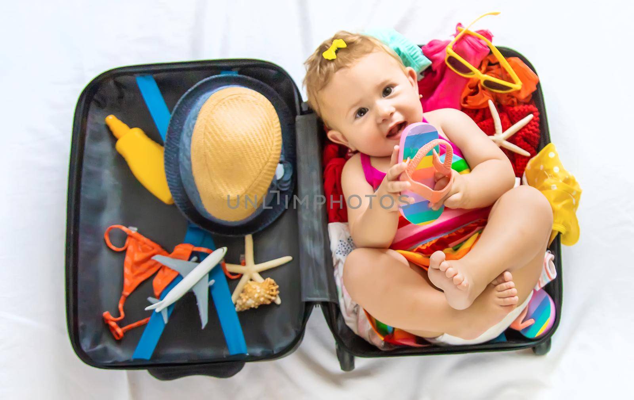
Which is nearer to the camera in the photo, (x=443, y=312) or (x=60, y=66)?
(x=443, y=312)

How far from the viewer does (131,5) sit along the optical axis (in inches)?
51.4

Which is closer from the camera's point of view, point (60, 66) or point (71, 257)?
point (71, 257)

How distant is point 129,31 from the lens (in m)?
1.29

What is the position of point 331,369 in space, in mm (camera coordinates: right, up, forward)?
(33, -383, 1106)

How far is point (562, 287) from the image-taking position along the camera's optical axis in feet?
3.49

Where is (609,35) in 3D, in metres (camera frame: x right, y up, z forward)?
(0.74, 0.42, 1.23)

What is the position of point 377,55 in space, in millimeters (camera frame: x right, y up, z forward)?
(111, 268, 909)

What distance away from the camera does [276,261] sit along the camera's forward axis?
3.49 feet

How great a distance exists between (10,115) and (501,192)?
46.1 inches

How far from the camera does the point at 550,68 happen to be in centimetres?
122

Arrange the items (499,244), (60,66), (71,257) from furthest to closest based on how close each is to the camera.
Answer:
(60,66), (71,257), (499,244)

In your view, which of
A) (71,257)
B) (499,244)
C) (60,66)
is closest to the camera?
(499,244)

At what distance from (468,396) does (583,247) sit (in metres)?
0.43

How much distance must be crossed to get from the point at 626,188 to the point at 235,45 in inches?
39.6

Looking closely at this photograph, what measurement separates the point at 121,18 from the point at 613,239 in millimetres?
1331

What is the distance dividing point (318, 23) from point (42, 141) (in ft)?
2.47

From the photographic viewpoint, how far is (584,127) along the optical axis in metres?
1.17

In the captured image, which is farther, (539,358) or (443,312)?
(539,358)

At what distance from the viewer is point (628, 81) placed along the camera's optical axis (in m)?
1.20

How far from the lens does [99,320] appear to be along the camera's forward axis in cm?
103

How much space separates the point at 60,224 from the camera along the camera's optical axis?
3.77 feet

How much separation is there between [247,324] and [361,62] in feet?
1.92
